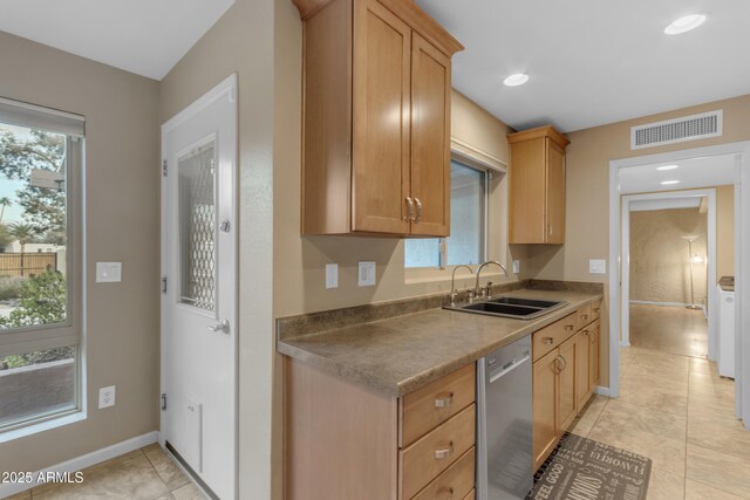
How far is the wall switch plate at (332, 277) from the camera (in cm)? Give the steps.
Edge pixels: (331, 263), (331, 288)
Real size: about 12.0 cm
Size in the image = 288 - 263 = 25 px
Focal length: about 350 px
Depth = focal length * real size / size in the image = 350 * 12.0 / 25 = 168.0 cm
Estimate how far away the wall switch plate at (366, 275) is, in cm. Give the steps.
Edge pixels: (366, 261), (366, 286)
Real size: about 13.1 cm
Size in the image = 286 - 261 = 25 px
Depth = focal length * real size / size in the image = 350 * 13.1 / 25 = 183.4 cm
